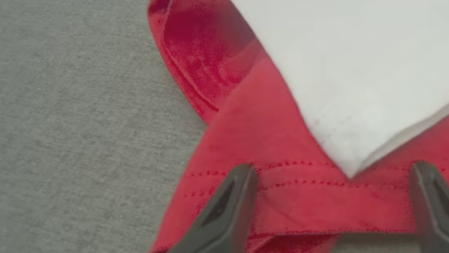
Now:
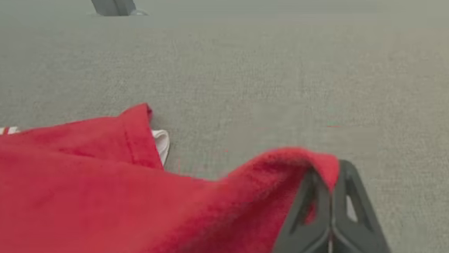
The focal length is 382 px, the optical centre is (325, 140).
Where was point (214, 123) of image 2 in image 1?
out of view
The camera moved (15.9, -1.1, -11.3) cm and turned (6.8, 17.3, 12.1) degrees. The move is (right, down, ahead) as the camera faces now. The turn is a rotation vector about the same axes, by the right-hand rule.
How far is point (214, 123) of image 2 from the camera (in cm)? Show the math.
Same point in image 1: out of view, so can't triangulate
Depth by eye ~ 28.6 cm
